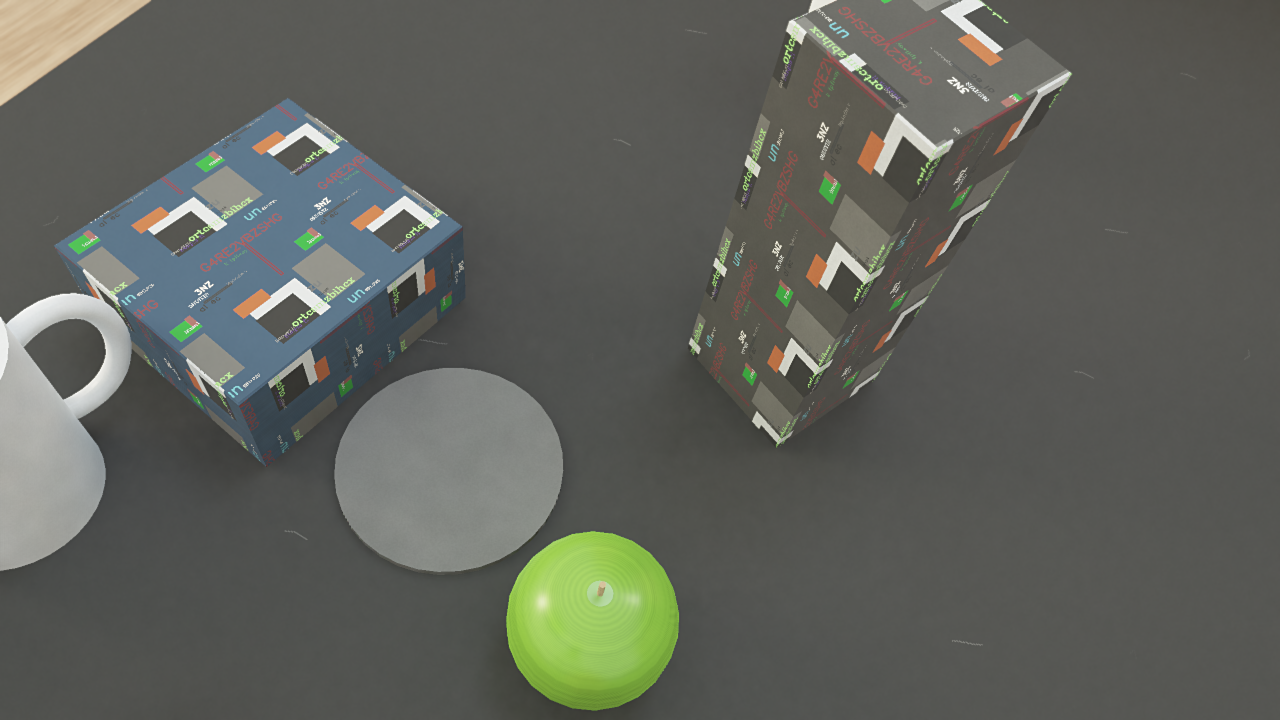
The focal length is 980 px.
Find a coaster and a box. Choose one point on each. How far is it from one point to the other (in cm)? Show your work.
Coaster: pixel (448, 471), depth ≈ 45.4 cm
Box: pixel (861, 194), depth ≈ 34.7 cm
Offset in the image plane ≈ 20.1 cm
Depth offset = 45.4 - 34.7 = 10.7 cm
Distance = √(offset in the image plane² + depth offset²) = √(20.1² + 10.7²) = 22.8 cm
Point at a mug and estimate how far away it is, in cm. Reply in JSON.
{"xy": [50, 432], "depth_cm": 38.1}
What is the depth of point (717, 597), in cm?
44.2
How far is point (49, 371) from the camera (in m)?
0.46
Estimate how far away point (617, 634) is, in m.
0.36
